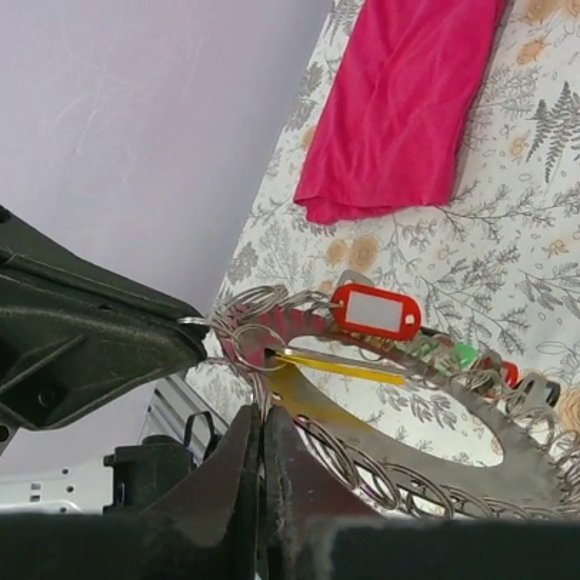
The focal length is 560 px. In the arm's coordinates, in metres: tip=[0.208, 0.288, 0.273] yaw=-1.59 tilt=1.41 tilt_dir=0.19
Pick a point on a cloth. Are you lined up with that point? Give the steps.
Cloth: at (382, 157)
Going straight down, the gripper lands at: (433, 457)
Offset right in the picture ~ -0.135 m
Offset up in the picture ~ 0.330 m
Picture right, in the arm's axes = (cos(yaw), sin(yaw)) = (cos(-1.59), sin(-1.59)) = (-0.019, -1.000)
Picture up, in the arm's axes = (-sin(yaw), cos(yaw)) = (1.000, -0.019)
Move = offset right * picture right + offset up * picture up = -0.135 * (-0.019, -1.000) + 0.330 * (1.000, -0.019) = (0.333, 0.129) m
New position = tip + move = (0.208, 0.288) + (0.333, 0.129) = (0.541, 0.417) m
Distance to move = sqrt(0.333**2 + 0.129**2) = 0.357 m
Lined up (within 0.02 m)? 0.357 >= 0.02, so no
